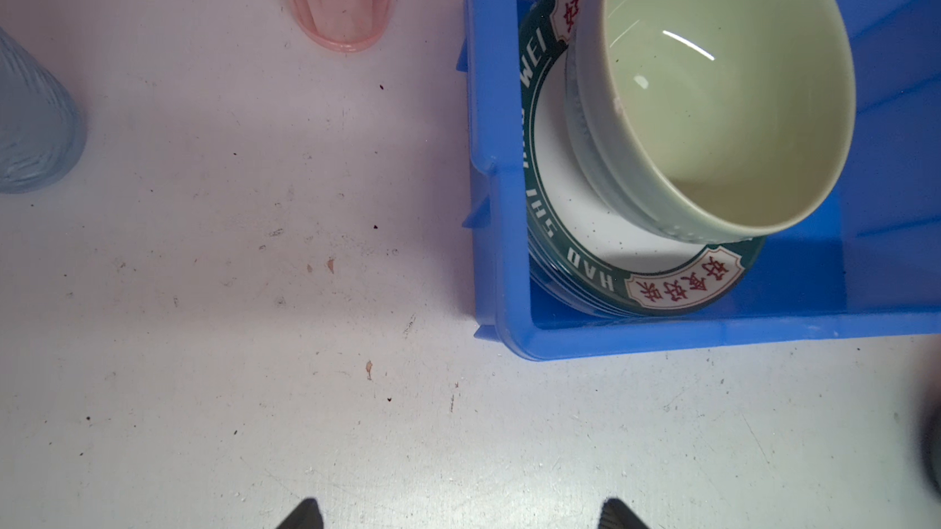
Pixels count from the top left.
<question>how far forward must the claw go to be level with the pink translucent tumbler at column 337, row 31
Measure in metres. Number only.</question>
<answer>0.203</answer>
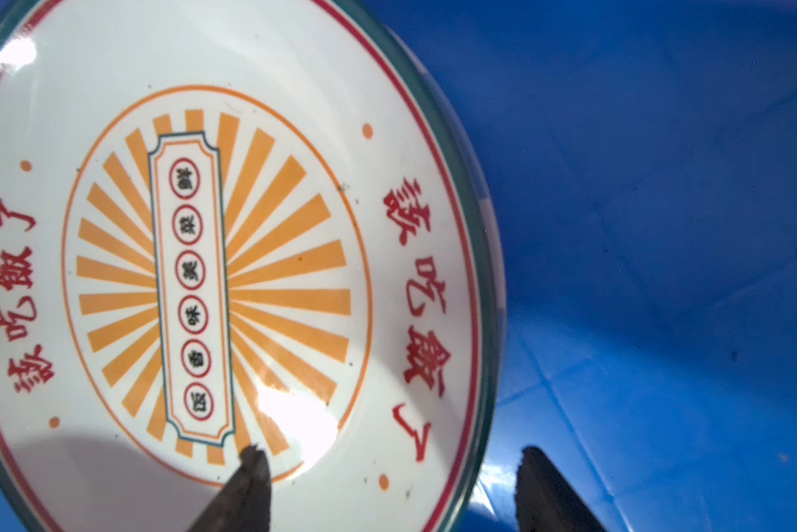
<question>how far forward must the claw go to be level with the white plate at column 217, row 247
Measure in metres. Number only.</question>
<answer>0.060</answer>
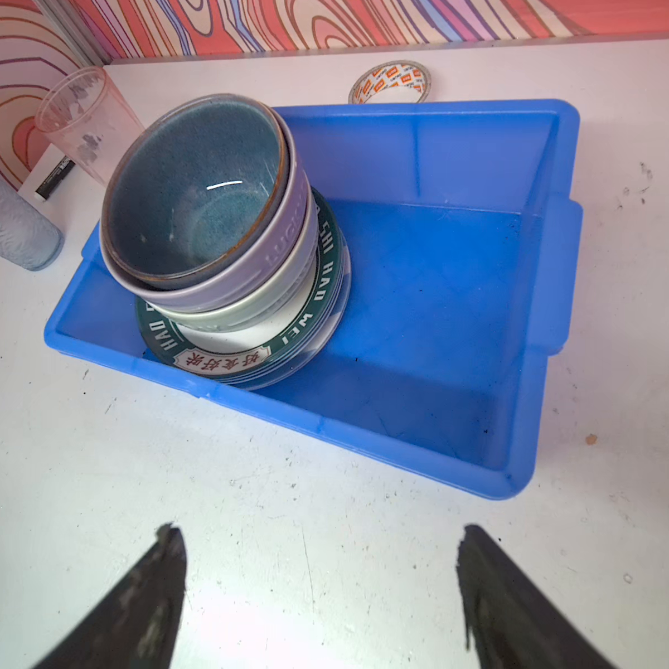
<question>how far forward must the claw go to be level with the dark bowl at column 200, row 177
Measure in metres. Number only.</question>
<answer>0.274</answer>
